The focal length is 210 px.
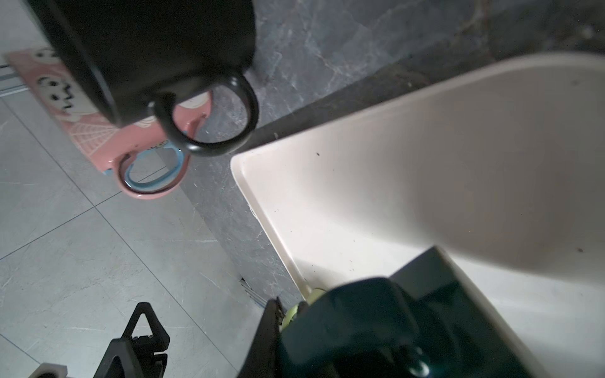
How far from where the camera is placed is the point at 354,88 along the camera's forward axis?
0.121 meters

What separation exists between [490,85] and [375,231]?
11.0 cm

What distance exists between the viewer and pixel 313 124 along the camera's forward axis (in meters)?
0.154

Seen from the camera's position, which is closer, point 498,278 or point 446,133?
point 446,133

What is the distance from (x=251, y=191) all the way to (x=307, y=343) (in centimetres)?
21.9

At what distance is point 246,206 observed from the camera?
1.085 feet

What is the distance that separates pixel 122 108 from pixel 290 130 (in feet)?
0.355

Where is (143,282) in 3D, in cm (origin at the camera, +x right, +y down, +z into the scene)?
(-40.2, 24.1, 58.9)

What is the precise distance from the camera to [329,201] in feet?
0.604

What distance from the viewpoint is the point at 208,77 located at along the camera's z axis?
14.0 centimetres

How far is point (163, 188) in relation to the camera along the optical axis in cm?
19.4

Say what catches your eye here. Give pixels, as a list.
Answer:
- mug (360,327)

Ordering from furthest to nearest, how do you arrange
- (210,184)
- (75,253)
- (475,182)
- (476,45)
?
(75,253) → (210,184) → (475,182) → (476,45)

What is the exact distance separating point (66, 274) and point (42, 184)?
0.203 metres

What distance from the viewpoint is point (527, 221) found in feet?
0.320

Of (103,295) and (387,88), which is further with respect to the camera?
(103,295)

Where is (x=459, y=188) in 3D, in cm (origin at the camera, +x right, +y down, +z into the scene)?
(8.8, 0.0, 10.9)

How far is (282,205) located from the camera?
244 millimetres
